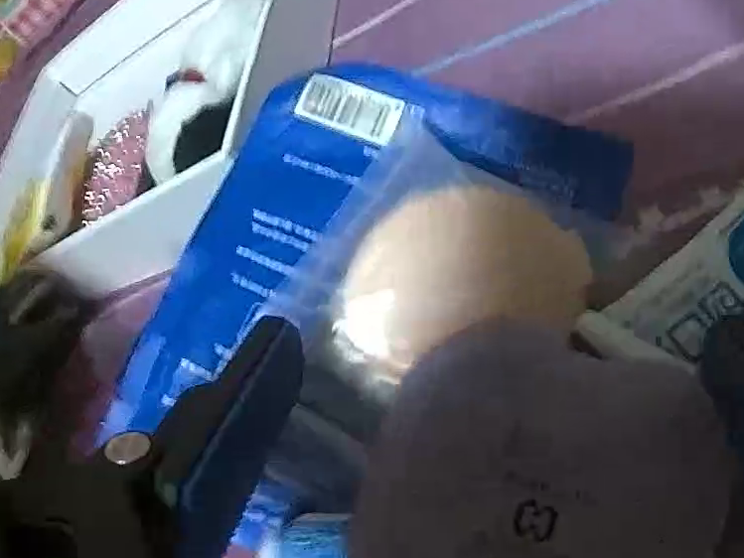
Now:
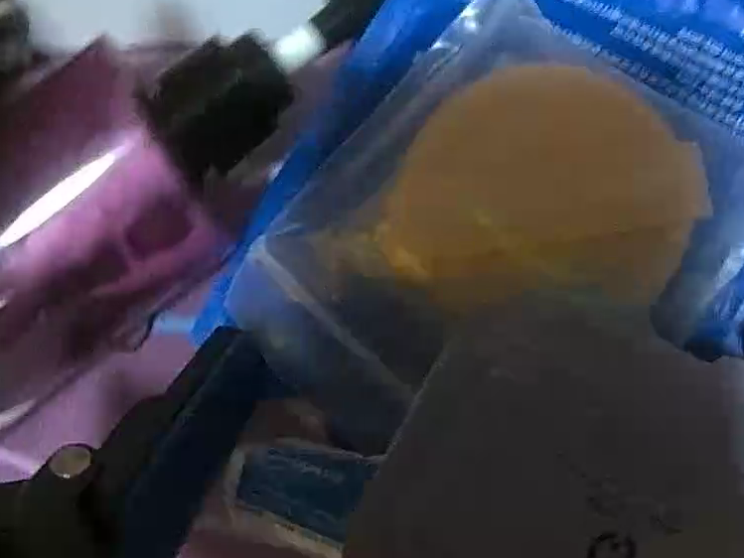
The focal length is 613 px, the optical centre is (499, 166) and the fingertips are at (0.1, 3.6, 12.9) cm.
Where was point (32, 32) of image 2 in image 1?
[75, 290]
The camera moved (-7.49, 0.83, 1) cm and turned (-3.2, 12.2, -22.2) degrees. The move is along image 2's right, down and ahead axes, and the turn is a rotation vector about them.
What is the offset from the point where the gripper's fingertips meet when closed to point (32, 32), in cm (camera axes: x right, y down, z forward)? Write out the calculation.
Same point in image 1: (75, 290)
Lens distortion: too large to triangulate
Depth ~ 16.8 cm
Right of the camera ~ -16.7 cm
Down from the camera ~ -4.8 cm
From the fingertips = (right, down, depth) - fingertips = (-16.7, -4.8, 16.8) - (0.1, 3.6, 12.9) = (-16.8, -8.4, 3.9) cm
Would the fingertips close on that exact spot? no
